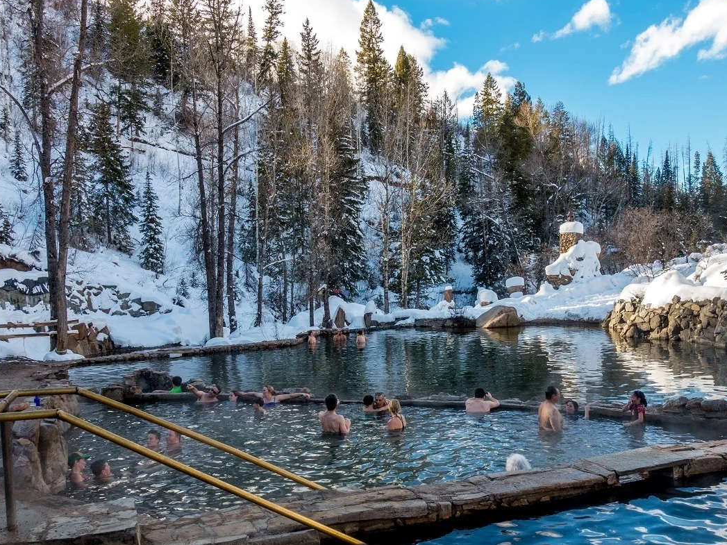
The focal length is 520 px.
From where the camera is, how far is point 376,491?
15.9ft

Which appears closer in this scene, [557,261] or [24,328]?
[24,328]

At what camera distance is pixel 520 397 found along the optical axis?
414 inches

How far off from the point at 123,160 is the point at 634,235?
33.4m

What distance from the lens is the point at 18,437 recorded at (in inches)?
262

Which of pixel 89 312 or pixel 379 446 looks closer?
pixel 379 446

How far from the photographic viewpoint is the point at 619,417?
28.3 feet

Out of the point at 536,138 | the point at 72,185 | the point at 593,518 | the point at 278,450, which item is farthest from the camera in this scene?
the point at 536,138

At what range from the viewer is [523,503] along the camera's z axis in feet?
16.0

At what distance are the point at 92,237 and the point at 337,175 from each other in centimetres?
1495

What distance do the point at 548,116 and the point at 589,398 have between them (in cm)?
4392

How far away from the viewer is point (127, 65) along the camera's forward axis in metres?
15.8

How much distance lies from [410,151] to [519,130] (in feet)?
58.3

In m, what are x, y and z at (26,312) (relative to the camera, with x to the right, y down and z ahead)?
(-12.19, 1.43, 19.22)

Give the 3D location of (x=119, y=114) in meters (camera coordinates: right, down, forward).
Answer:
(-18.21, -11.84, 39.56)

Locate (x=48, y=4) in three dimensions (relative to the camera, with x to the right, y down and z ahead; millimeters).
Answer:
(-9304, -7936, 15688)

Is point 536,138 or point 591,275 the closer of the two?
point 591,275

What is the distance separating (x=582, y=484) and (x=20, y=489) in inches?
211

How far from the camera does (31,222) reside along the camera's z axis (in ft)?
91.4

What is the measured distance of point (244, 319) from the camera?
27898 millimetres

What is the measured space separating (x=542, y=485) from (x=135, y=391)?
9.34 metres

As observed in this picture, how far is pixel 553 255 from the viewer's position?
34.6 meters

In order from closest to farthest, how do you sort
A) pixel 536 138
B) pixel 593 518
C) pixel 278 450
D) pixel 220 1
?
1. pixel 593 518
2. pixel 278 450
3. pixel 220 1
4. pixel 536 138
